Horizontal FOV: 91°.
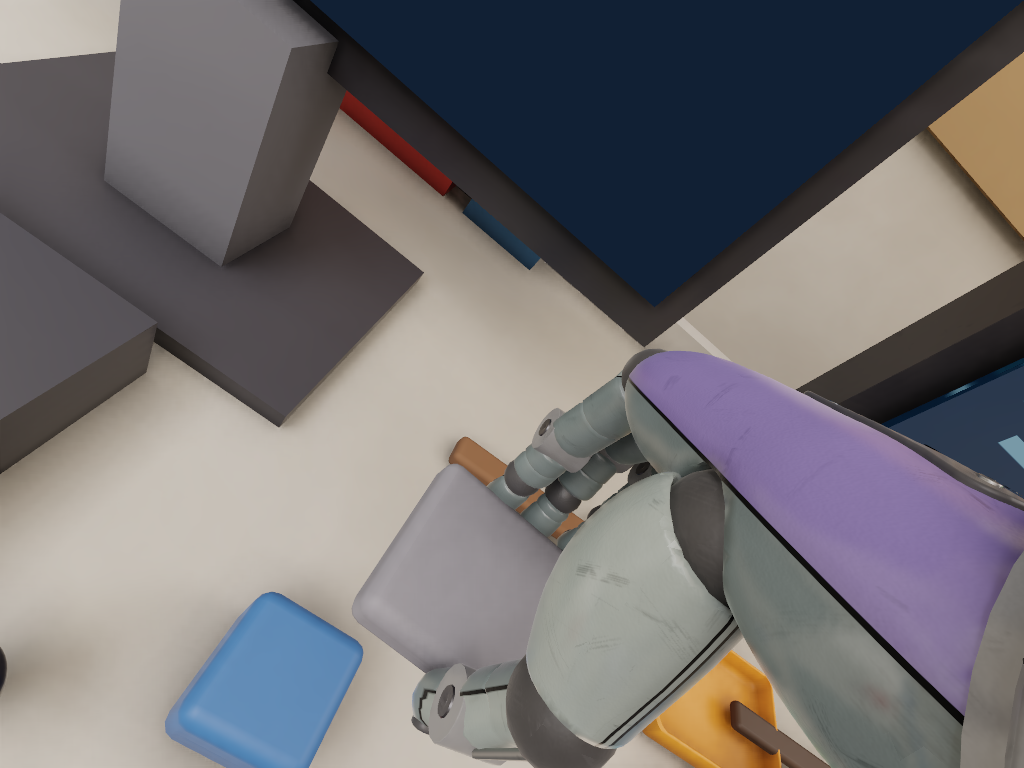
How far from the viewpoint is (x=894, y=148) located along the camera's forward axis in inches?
9.80

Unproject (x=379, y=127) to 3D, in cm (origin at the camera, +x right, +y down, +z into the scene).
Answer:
(-15.6, -30.1, 59.2)

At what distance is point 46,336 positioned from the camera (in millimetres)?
239

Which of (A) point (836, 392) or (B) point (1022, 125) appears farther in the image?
(B) point (1022, 125)

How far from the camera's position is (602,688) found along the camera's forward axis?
8.0cm

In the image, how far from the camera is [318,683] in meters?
0.227

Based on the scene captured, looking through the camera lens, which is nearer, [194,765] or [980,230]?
[194,765]

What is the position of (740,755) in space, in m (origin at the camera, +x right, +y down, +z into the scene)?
(0.187, 0.304, 0.413)

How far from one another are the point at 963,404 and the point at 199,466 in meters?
0.506

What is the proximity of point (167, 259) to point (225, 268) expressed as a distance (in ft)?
0.113

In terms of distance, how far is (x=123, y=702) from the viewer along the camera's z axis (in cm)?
22.4

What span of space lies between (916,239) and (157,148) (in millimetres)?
1355

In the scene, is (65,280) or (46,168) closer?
(65,280)

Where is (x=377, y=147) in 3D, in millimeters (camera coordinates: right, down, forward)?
(-159, -279, 594)

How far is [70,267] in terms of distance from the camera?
0.861 ft

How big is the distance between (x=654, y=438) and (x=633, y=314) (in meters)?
0.253

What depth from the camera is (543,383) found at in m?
0.535

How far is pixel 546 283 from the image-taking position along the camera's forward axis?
65.6 cm

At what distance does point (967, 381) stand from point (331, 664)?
454mm

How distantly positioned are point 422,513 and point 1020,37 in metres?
0.314

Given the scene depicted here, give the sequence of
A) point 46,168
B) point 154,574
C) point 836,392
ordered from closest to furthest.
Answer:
point 154,574, point 46,168, point 836,392

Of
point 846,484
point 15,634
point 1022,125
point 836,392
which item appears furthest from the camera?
point 1022,125

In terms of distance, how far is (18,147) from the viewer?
0.318 m
